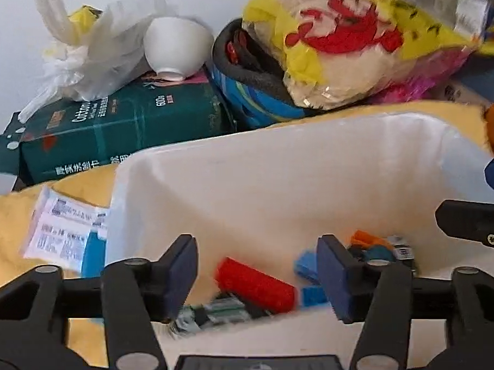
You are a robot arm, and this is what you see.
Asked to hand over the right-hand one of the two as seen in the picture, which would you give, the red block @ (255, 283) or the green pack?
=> the red block
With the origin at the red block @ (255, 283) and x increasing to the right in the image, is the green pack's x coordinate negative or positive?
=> negative
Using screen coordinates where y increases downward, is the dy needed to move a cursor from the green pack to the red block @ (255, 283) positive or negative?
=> positive
